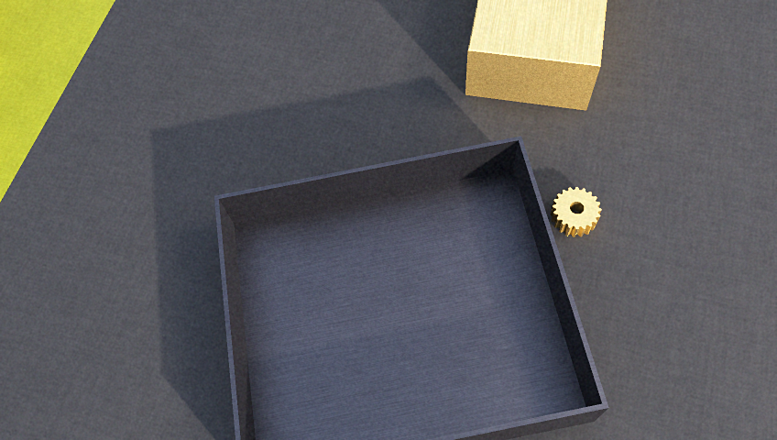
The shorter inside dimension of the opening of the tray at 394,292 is 17.5 centimetres.
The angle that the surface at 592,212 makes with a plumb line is 89 degrees.
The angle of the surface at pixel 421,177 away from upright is 0 degrees.
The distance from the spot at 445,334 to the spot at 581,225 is 11.5 centimetres.
